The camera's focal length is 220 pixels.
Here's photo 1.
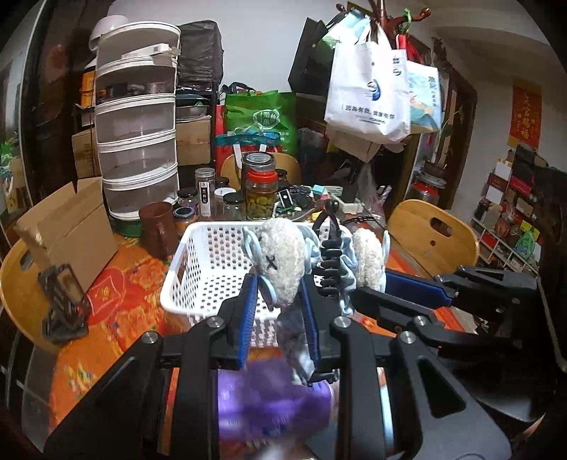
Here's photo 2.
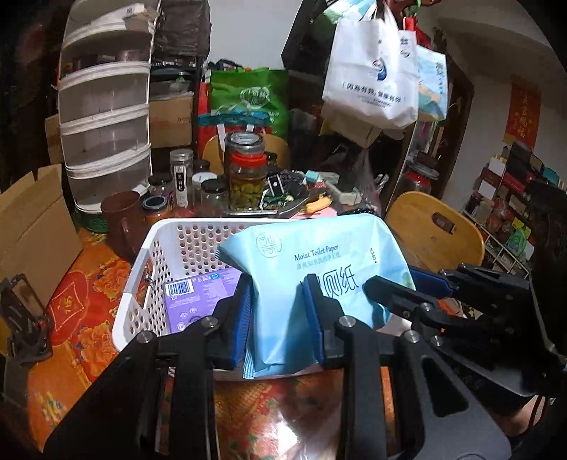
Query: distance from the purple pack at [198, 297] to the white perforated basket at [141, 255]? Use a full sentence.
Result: In the real scene, the purple pack at [198, 297] and the white perforated basket at [141, 255] are separated by 3.4 inches, point to point.
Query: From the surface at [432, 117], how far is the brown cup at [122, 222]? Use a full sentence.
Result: The 3D distance between the surface at [432, 117] and the brown cup at [122, 222] comes to 39.3 inches.
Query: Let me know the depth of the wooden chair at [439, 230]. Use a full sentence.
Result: The wooden chair at [439, 230] is at a depth of 24.2 inches.
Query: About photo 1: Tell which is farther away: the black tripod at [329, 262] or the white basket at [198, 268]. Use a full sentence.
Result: Depth comparison of the black tripod at [329, 262] and the white basket at [198, 268]: the farther is the white basket.
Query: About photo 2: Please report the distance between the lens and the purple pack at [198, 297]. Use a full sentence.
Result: The distance from the camera to the purple pack at [198, 297] is 9.4 inches.
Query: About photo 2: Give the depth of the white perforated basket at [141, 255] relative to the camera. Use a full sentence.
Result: The z-distance from the camera to the white perforated basket at [141, 255] is 8.8 inches.
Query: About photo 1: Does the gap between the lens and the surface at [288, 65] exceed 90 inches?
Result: No.
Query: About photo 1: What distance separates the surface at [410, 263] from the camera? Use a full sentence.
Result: The camera's distance to the surface at [410, 263] comes out to 20.9 inches.
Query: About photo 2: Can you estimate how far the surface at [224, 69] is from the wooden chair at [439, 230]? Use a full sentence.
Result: From the wooden chair at [439, 230] to the surface at [224, 69] it is 48.8 inches.
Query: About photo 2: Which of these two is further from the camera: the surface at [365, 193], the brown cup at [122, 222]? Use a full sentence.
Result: Of the two, the surface at [365, 193] and the brown cup at [122, 222], the farther is the surface at [365, 193].
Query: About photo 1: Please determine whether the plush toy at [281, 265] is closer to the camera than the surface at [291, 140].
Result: Yes.
